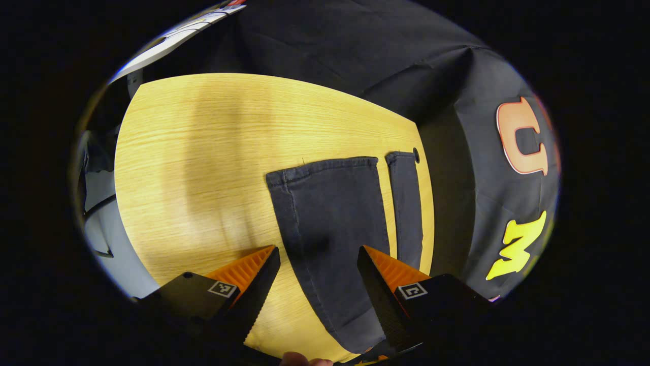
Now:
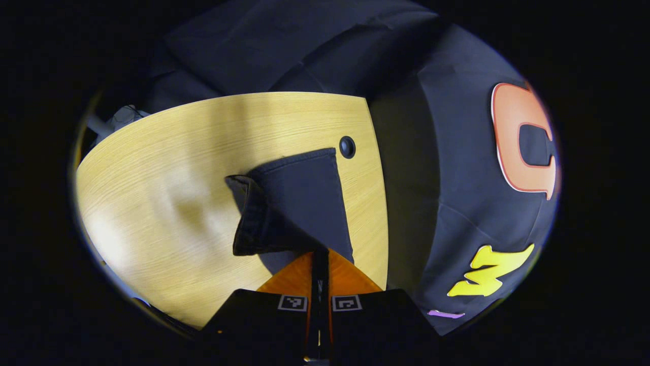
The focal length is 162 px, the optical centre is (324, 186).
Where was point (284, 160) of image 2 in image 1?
[399, 153]
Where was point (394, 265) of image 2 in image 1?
[440, 262]
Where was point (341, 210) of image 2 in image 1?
[420, 198]
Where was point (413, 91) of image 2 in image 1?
[450, 117]
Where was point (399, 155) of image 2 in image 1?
[444, 163]
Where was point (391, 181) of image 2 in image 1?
[438, 184]
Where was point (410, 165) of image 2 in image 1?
[452, 169]
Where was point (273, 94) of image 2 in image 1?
[383, 109]
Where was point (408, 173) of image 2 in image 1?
[451, 175]
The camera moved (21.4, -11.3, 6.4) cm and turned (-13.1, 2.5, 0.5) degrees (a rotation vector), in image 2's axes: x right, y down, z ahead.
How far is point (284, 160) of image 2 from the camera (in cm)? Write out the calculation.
Match in image 1: (399, 153)
Lens distortion: too large to triangulate
Estimated depth ≈ 24.3 cm
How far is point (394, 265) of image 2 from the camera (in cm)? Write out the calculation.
Match in image 1: (440, 262)
Lens distortion: too large to triangulate
Estimated depth ≈ 55.0 cm
